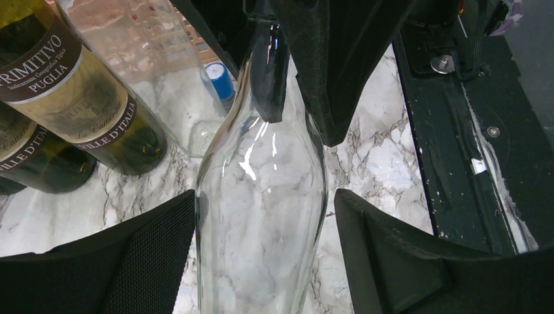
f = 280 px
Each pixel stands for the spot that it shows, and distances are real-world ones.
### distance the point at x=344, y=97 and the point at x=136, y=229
around 3.4 in

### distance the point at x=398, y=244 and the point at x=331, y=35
around 2.5 in

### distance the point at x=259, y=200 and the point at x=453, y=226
around 9.2 in

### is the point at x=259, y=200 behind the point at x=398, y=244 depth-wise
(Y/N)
Y

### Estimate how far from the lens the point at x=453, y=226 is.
around 10.2 in

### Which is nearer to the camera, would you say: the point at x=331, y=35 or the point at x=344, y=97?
the point at x=331, y=35

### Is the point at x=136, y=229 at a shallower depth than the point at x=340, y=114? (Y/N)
Y

